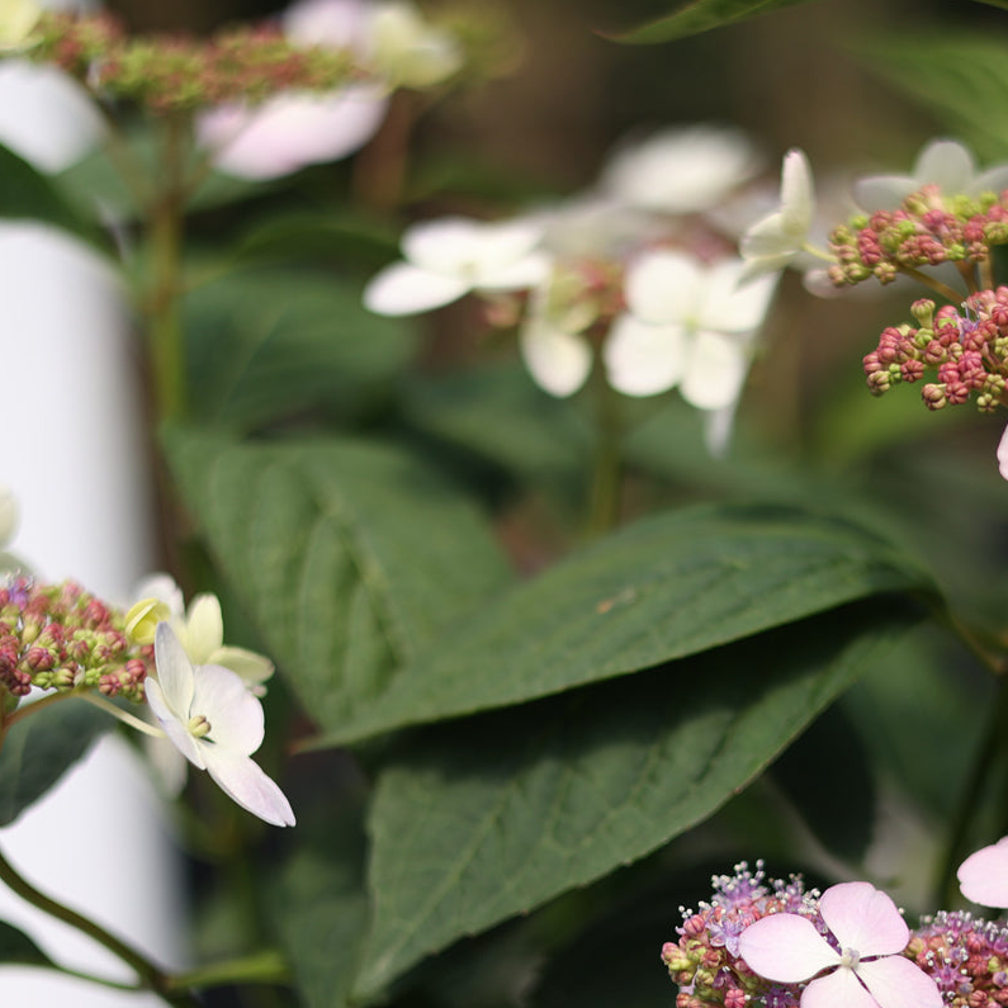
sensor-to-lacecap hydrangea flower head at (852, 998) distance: 26.6 cm
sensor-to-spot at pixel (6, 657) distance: 28.6 cm
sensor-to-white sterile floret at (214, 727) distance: 29.3 cm
